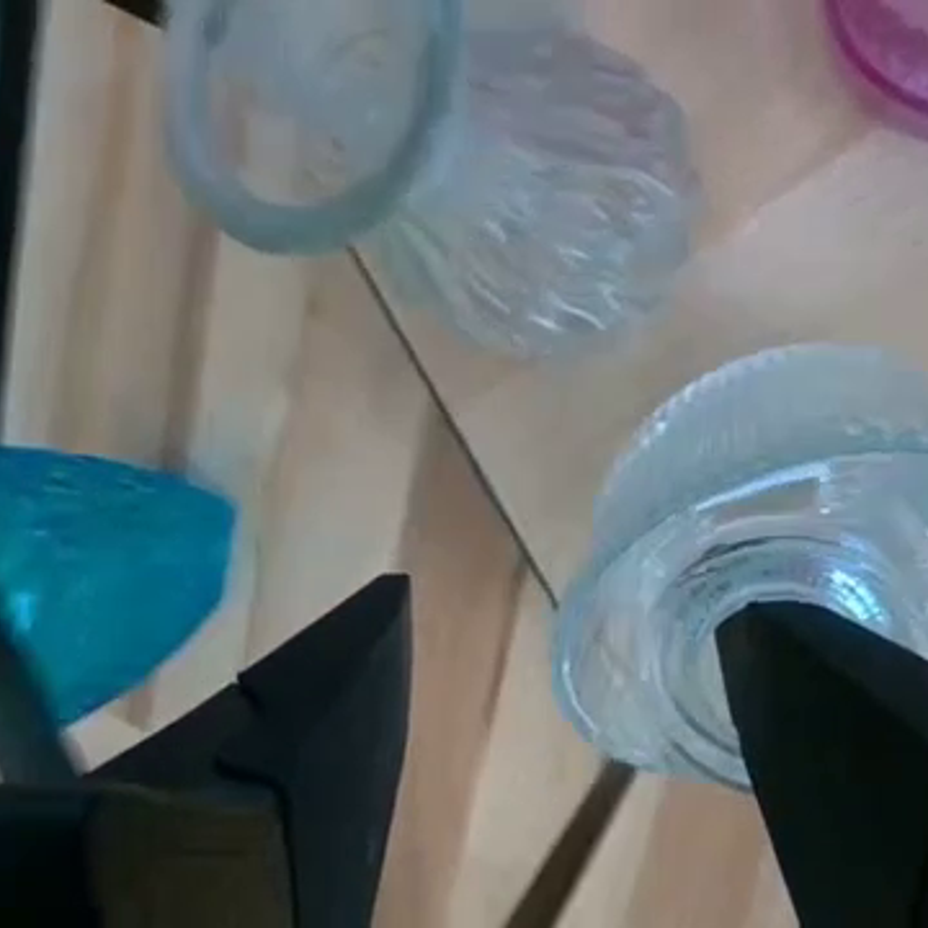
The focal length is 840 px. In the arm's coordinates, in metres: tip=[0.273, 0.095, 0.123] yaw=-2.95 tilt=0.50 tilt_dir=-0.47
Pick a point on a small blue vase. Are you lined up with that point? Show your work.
Small blue vase: pixel (104, 540)
Where the gripper would land: (717, 504)
Offset right in the picture: about -0.161 m
Offset up in the picture: about -0.011 m
Picture right, in the arm's axes = (cos(yaw), sin(yaw)) = (cos(-2.95), sin(-2.95)) = (-0.982, -0.190)
Picture up, in the arm's axes = (-sin(yaw), cos(yaw)) = (0.190, -0.982)
Move = offset right * picture right + offset up * picture up = -0.161 * (-0.982, -0.190) + (-0.011) * (0.190, -0.982) = (0.156, 0.041) m
Target = tip + move = (0.273, 0.095) + (0.156, 0.041) = (0.429, 0.136) m
Length of the move = sqrt(0.156^2 + 0.041^2) = 0.161 m
Lined up (within 0.02 m)? 0.161 >= 0.02, so no
